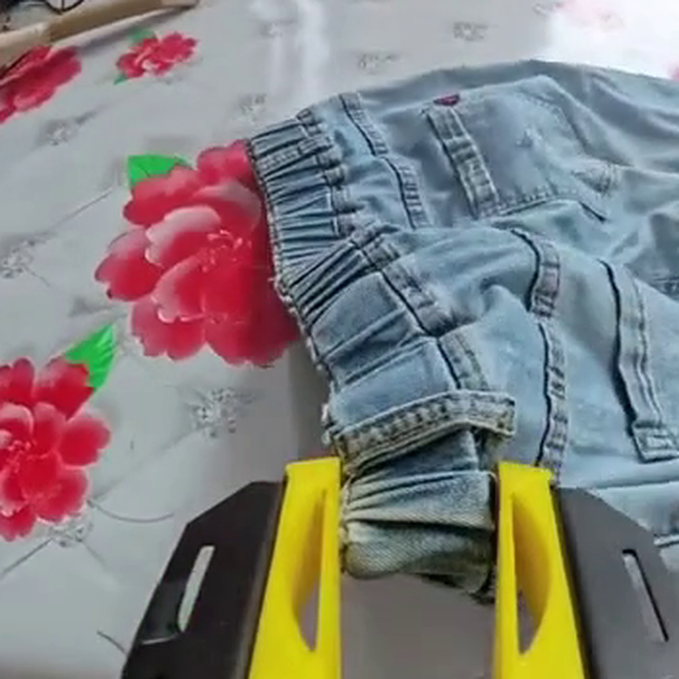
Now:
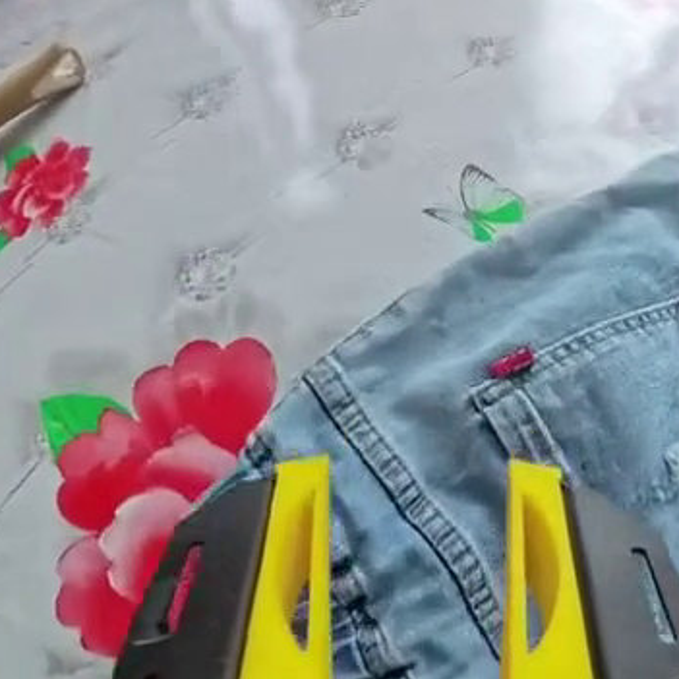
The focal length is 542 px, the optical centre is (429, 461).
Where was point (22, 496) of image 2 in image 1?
[94, 208]
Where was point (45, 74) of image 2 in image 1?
out of view
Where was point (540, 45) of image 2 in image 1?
[502, 32]
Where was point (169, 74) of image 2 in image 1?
[258, 11]
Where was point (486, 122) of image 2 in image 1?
[455, 64]
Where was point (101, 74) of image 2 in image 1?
[209, 3]
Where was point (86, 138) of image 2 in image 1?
[194, 34]
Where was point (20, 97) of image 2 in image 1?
[152, 2]
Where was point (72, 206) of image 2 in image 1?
[178, 66]
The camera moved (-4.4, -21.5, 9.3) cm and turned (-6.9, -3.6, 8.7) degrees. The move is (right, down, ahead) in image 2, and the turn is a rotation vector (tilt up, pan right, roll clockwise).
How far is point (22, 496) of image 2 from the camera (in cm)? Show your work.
In image 1: (94, 208)
Lens distortion: too large to triangulate
Depth ≈ 24.5 cm
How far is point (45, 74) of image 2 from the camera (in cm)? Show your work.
In image 1: out of view, so can't triangulate
Depth ≈ 25.7 cm
